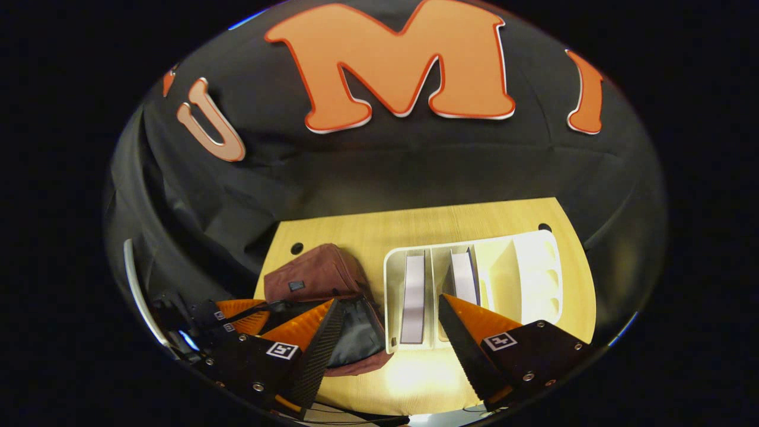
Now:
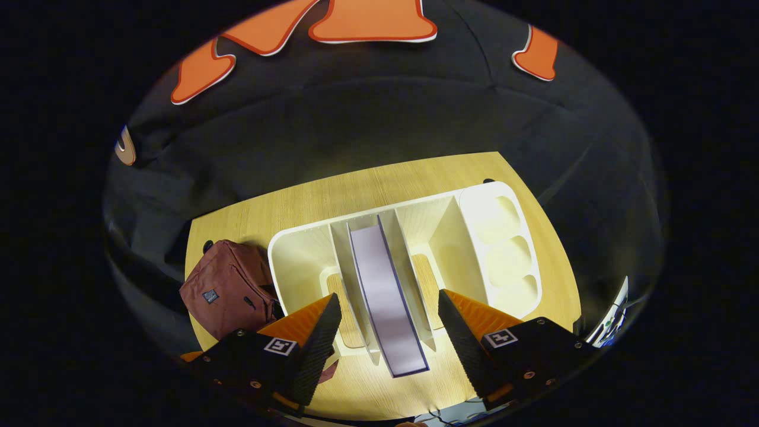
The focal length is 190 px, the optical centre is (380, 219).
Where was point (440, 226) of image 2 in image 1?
[499, 260]
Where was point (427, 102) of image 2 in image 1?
[502, 161]
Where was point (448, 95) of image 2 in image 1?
[518, 156]
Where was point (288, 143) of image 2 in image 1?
[395, 181]
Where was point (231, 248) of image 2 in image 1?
[338, 251]
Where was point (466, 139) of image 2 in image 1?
[528, 188]
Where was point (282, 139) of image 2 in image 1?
[391, 177]
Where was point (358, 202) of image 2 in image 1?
[439, 233]
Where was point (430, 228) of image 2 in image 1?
[491, 260]
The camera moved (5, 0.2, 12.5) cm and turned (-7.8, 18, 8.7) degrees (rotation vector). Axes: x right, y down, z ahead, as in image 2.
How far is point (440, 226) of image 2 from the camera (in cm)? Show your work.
Match in image 1: (499, 260)
Lens distortion: too large to triangulate
Depth ≈ 28.9 cm
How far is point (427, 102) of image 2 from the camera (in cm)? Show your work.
Match in image 1: (502, 161)
Lens distortion: too large to triangulate
Depth ≈ 27.6 cm
